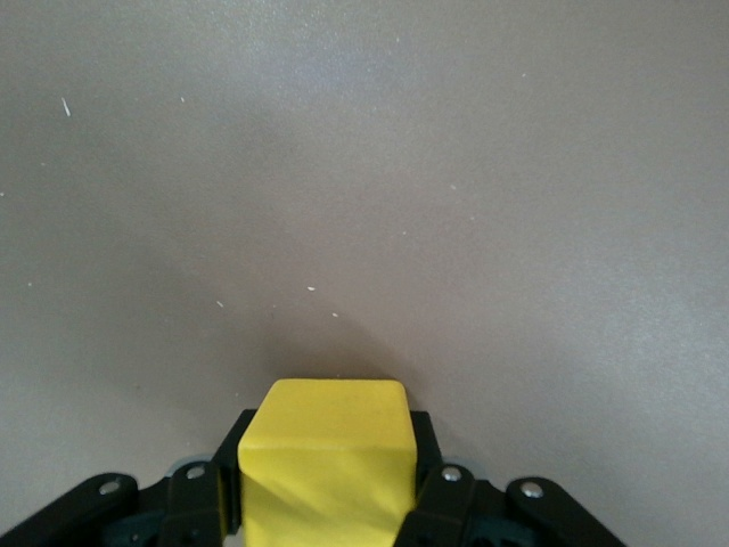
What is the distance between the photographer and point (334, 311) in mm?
162

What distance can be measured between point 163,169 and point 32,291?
71 mm

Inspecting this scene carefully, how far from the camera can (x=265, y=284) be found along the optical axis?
0.532 feet

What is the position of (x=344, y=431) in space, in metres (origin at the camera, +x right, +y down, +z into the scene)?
(-0.006, 0.043, 0.121)

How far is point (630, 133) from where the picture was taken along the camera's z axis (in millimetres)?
148

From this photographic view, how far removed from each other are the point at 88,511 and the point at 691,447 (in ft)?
0.638

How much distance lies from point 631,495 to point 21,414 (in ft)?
0.791

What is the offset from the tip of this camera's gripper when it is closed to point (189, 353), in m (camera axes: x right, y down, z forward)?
(-0.057, -0.030, 0.004)

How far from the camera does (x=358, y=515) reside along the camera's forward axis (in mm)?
116

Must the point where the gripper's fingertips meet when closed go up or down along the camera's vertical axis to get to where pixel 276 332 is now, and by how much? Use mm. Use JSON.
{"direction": "up", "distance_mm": 39}

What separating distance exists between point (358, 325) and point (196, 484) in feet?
0.243

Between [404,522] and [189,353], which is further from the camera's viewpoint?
[189,353]

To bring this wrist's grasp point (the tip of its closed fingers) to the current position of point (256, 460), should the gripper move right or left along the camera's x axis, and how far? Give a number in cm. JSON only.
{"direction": "left", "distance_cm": 1.8}

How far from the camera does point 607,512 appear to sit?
16.7 cm

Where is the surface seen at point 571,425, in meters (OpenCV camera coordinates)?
(0.076, 0.056, 0.163)

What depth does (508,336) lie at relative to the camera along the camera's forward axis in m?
0.160

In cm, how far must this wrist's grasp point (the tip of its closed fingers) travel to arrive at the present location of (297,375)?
2.7

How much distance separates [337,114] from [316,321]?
0.074 meters

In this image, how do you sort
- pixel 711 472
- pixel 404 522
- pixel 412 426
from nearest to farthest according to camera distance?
pixel 404 522, pixel 412 426, pixel 711 472

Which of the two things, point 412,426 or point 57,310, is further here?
point 57,310

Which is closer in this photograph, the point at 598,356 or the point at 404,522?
the point at 404,522

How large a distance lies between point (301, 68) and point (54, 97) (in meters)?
0.090

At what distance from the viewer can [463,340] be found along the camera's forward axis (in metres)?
0.161

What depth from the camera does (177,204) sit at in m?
0.160

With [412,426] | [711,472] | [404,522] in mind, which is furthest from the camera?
[711,472]

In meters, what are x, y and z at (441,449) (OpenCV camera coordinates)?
(0.028, 0.066, 0.167)

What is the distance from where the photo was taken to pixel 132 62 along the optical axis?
0.154 m
